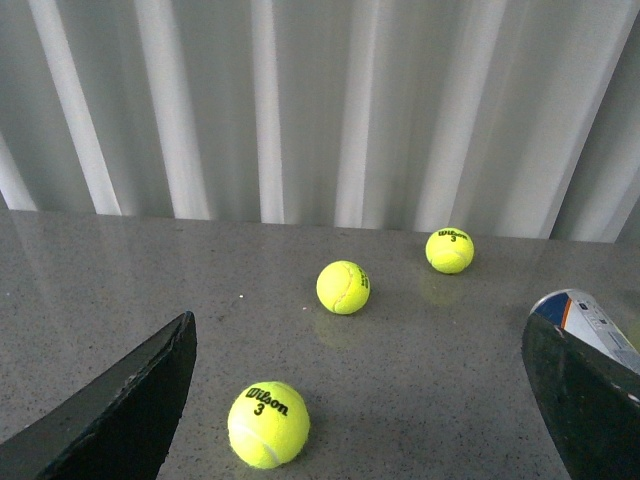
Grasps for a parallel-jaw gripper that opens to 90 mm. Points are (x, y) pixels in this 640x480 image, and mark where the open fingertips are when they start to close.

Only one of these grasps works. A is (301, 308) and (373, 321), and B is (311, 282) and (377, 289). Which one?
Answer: B

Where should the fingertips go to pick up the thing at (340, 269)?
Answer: [[314, 299], [373, 281]]

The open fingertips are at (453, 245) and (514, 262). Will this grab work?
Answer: No

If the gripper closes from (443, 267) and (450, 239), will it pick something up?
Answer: Yes

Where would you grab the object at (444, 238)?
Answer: [[421, 252], [477, 254]]

